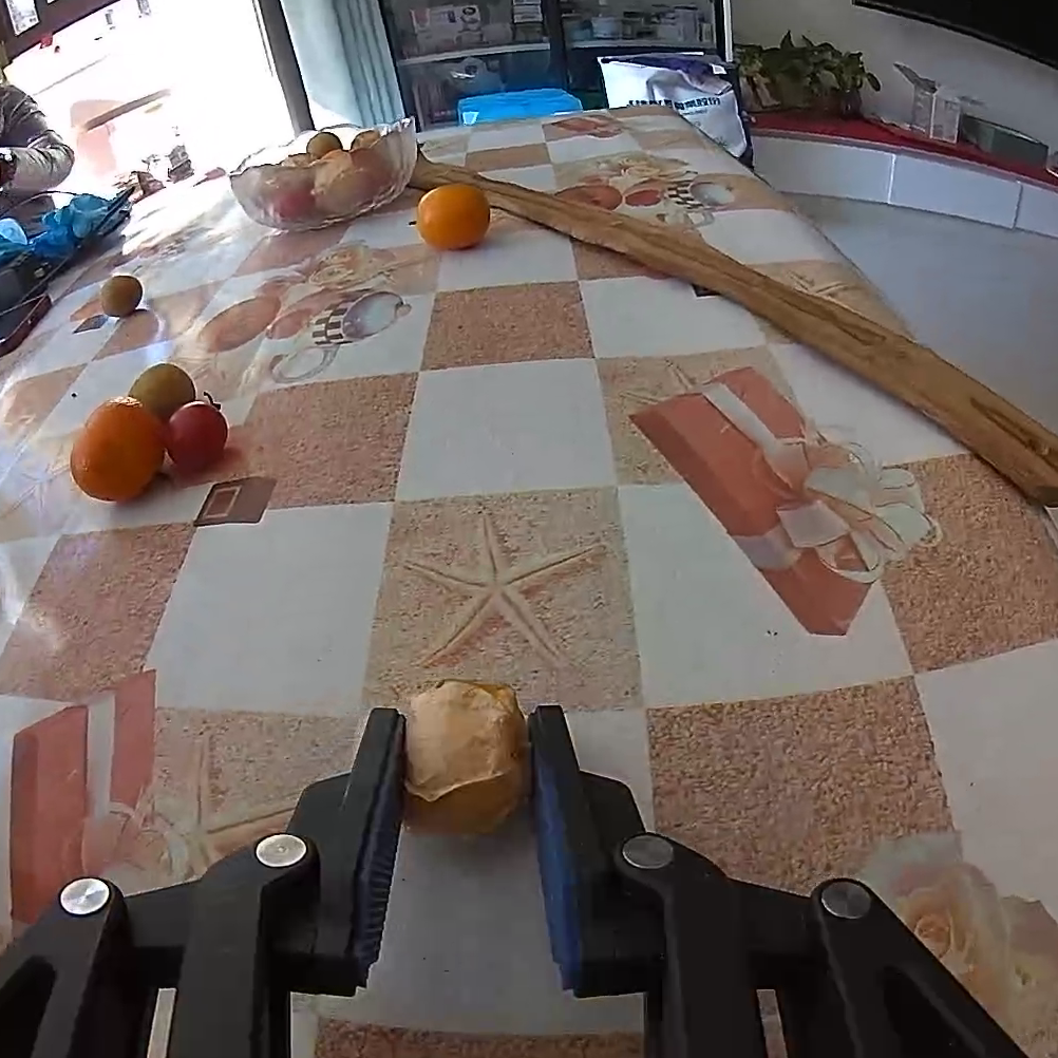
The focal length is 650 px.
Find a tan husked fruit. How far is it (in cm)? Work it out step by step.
Location: (467, 756)
Edge pixels: (464, 680), (469, 834)
Apparent span = √((469 − 464)² + (834 − 680)²) = 154 px
True span ≈ 2.6 cm
Depth = focal length × true span ÷ apparent span = 650 × 2.6 ÷ 154 = 11.0 cm
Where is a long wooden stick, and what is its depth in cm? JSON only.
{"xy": [757, 303], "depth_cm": 21.2}
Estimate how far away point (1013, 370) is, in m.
1.00
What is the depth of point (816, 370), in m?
0.19
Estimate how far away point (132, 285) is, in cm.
31.8
